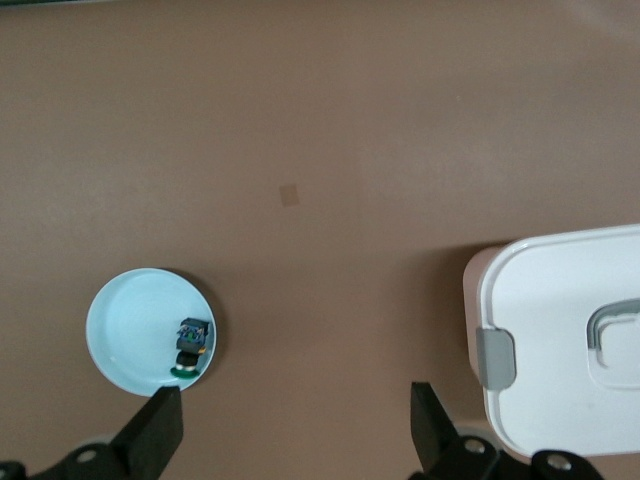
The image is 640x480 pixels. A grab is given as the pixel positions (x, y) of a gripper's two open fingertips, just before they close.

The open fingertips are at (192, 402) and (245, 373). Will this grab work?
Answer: No

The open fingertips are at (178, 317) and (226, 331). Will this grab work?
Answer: Yes

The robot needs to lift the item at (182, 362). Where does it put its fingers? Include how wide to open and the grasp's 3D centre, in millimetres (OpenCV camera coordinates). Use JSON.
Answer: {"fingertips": [[169, 359], [224, 333]], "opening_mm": 90, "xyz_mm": [-180, 146, 552]}

